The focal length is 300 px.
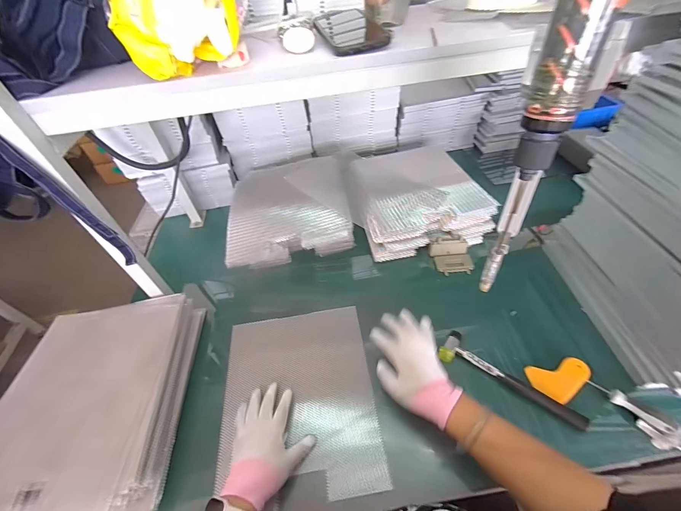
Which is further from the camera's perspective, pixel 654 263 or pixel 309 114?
pixel 309 114

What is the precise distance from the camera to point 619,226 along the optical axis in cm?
54.3

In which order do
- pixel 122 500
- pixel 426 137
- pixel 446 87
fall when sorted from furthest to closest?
pixel 426 137, pixel 446 87, pixel 122 500

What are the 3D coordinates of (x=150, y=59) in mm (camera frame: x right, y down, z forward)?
(-228, -235, 359)

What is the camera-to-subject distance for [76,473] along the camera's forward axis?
0.470 m

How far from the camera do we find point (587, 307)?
0.616m

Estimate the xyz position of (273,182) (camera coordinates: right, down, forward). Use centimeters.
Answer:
(-18.6, -20.4, 83.1)

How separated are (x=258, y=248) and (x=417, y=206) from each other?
0.394m

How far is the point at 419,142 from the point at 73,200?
3.071 feet

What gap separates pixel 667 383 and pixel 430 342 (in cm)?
36.4

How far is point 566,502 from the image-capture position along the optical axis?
1.066ft

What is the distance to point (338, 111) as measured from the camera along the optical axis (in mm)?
904

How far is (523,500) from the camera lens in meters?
0.349

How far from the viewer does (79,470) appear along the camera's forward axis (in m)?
0.474

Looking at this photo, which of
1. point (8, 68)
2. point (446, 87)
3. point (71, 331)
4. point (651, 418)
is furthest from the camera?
point (446, 87)

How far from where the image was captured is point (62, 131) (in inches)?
16.95

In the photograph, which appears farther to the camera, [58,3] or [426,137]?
[426,137]

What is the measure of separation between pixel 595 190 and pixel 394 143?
62.3 cm

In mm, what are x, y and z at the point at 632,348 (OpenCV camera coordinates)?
(512, 164, 525)

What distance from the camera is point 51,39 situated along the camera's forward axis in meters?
0.400

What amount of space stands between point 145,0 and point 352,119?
68.3cm

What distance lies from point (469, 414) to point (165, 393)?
0.497 metres

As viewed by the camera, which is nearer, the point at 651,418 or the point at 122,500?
the point at 122,500
